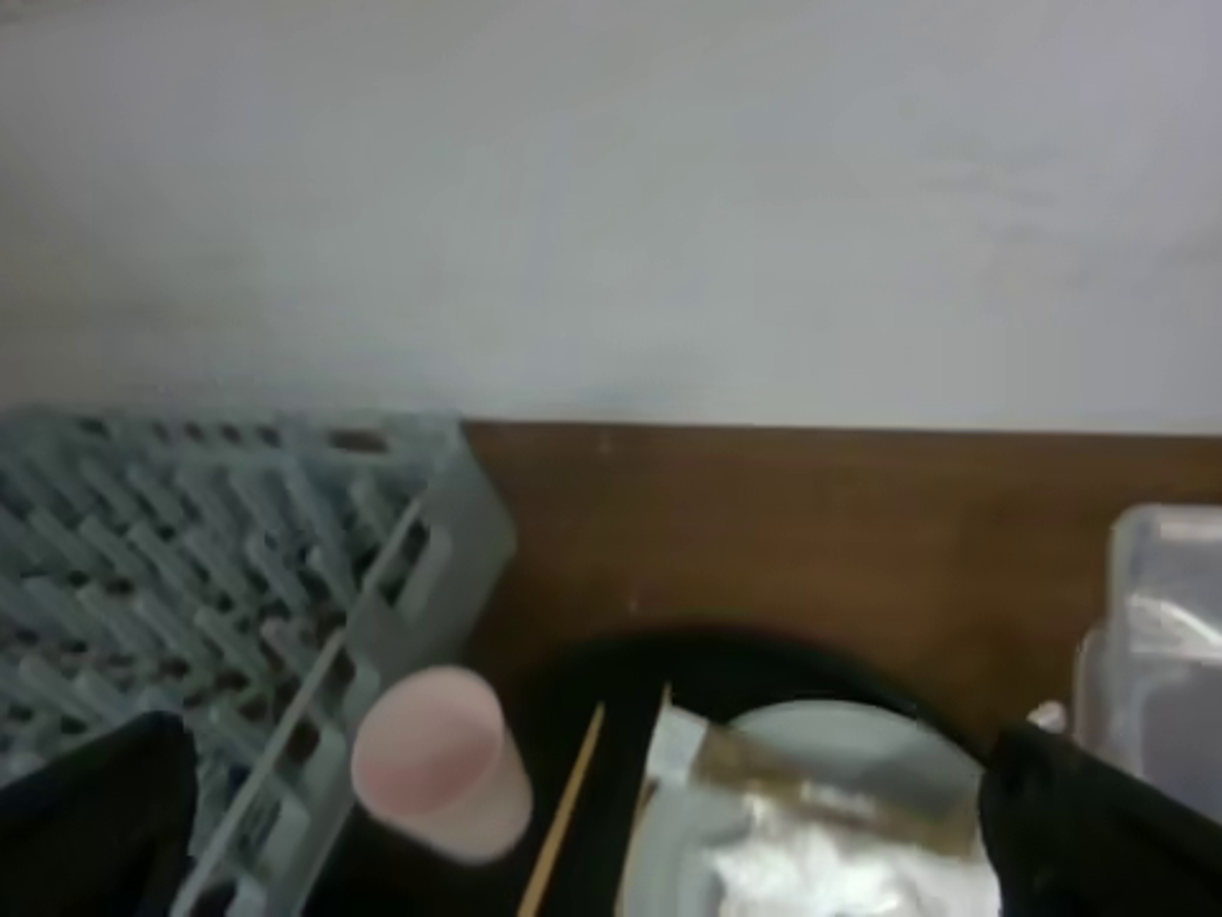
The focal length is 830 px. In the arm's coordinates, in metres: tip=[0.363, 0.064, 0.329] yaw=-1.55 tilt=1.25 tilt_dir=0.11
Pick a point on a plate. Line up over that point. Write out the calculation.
Plate: pixel (864, 747)
Where the gripper would land: below the image
Offset right in the image ≈ 0.061 m
Offset up in the image ≈ 0.157 m
Image right, in the arm's axes = (cos(yaw), sin(yaw)) = (cos(-1.55), sin(-1.55)) = (0.021, -1.000)
Image up, in the arm's axes = (-sin(yaw), cos(yaw)) = (1.000, 0.021)
Move = offset right * image right + offset up * image up = 0.061 * (0.021, -1.000) + 0.157 * (1.000, 0.021) = (0.158, -0.058) m
New position = tip + move = (0.363, 0.064) + (0.158, -0.058) = (0.521, 0.006) m
Length of the move = sqrt(0.158^2 + (-0.058)^2) = 0.168 m
Lined up before moving (within 0.02 m)? 0.168 >= 0.02, so no
